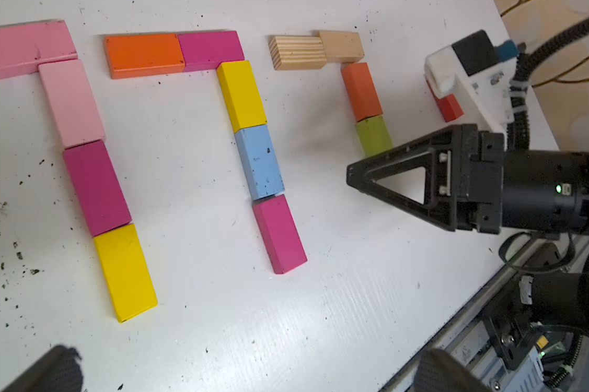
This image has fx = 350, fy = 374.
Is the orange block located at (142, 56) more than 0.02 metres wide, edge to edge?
Yes.
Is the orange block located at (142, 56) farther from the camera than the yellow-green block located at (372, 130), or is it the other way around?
The yellow-green block.
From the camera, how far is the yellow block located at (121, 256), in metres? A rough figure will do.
0.24 metres.
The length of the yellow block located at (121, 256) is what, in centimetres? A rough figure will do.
6 centimetres.
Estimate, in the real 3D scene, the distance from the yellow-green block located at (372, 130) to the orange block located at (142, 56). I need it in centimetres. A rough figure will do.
25 centimetres.
